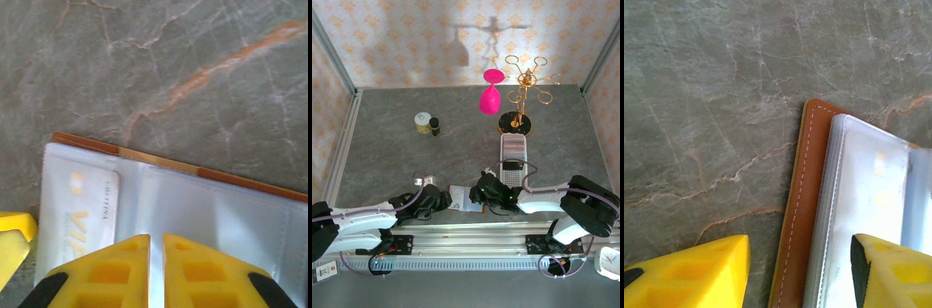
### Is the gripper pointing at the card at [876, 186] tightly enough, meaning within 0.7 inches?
No

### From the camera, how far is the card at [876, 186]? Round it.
About 5 inches

